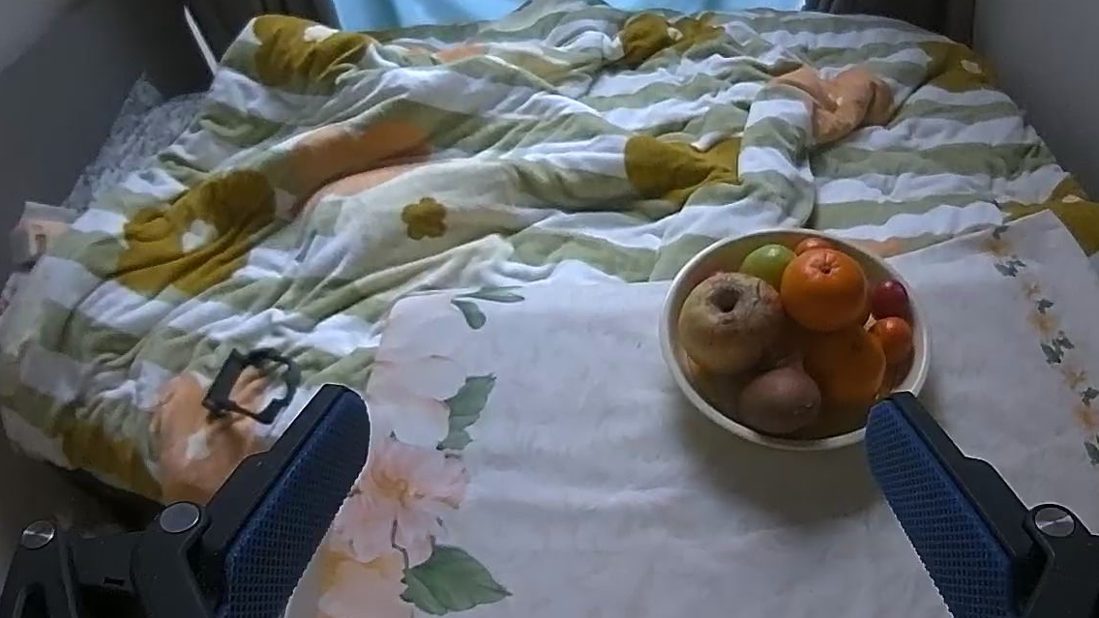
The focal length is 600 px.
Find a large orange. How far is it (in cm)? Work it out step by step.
Position in the image: (824, 288)
Opposite edges: (802, 326), (850, 256)
Apparent size = sqrt((850 - 802)**2 + (326 - 256)**2) = 85 px
True size ~ 5.5 cm
Depth = focal length * true size / apparent size = 600 * 5.5 / 85 = 38.8 cm
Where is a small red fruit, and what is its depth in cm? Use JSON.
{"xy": [891, 297], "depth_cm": 41.2}
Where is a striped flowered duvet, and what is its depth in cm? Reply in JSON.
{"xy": [449, 172], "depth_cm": 86.0}
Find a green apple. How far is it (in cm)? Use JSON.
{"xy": [766, 262], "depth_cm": 43.2}
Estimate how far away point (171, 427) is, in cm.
59.4
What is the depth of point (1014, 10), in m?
1.098
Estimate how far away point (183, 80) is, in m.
1.248
